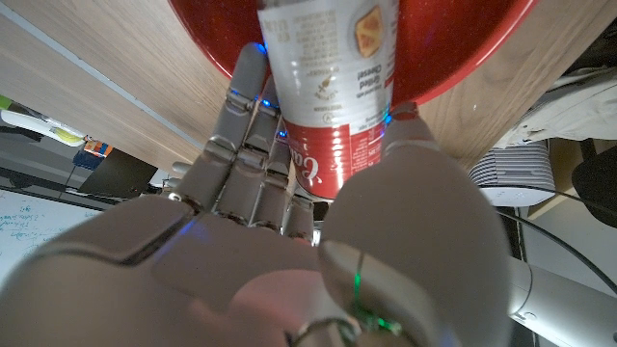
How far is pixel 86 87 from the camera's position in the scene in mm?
293

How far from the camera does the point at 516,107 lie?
0.202 meters

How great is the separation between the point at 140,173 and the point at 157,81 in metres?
0.541

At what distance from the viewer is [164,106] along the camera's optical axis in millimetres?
304

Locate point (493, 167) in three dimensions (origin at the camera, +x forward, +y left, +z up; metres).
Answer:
(1.021, -0.902, 0.051)

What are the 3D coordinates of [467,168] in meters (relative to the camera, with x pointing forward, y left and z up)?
(0.321, -0.245, 0.015)

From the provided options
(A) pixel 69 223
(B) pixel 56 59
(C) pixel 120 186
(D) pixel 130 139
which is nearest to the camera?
(B) pixel 56 59

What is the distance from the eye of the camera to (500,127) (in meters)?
0.230

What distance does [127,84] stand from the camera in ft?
0.891

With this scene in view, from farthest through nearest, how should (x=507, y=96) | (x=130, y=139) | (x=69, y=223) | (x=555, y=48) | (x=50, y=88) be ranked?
(x=69, y=223)
(x=130, y=139)
(x=50, y=88)
(x=507, y=96)
(x=555, y=48)

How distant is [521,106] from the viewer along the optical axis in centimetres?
20.0

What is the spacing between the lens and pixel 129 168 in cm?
70.3

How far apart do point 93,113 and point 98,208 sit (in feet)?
6.002

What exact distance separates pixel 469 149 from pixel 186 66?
1.145ft

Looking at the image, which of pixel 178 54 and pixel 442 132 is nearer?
pixel 178 54

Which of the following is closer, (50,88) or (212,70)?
(212,70)

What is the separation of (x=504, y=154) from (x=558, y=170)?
0.384 metres

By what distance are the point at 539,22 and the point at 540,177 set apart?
4.197 ft

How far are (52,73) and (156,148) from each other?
7.89 inches

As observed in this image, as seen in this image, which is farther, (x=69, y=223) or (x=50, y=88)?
(x=69, y=223)

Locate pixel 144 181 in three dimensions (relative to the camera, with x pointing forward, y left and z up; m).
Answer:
(0.648, 0.486, -0.008)

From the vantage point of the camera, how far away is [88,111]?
356mm

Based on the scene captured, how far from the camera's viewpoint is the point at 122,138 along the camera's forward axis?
43.9 centimetres
